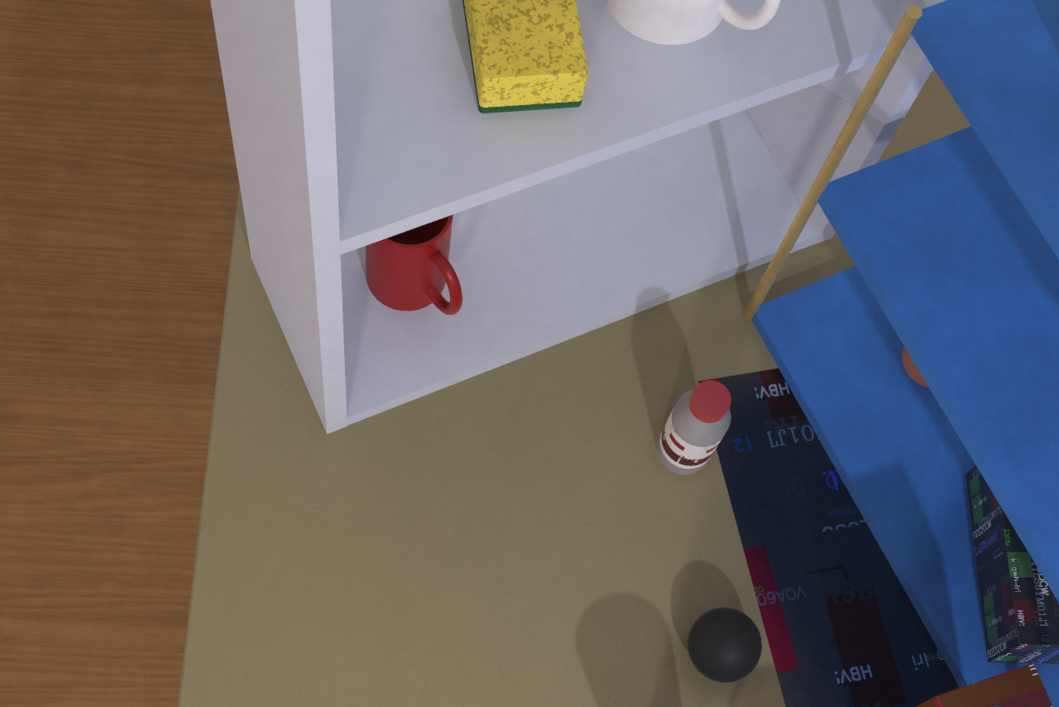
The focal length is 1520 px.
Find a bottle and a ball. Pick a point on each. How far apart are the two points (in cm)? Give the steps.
Bottle: pixel (695, 428), depth ≈ 116.4 cm
Ball: pixel (724, 645), depth ≈ 113.5 cm
Difference across the image ≈ 16.1 cm
Depth difference = 116.4 - 113.5 = 2.9 cm
Distance = sqrt(difference across the image^2 + depth difference^2) = sqrt(16.1^2 + 2.9^2) = 16.4 cm
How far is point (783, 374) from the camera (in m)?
1.285
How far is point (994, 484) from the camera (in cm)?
102.9
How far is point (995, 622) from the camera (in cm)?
117.8
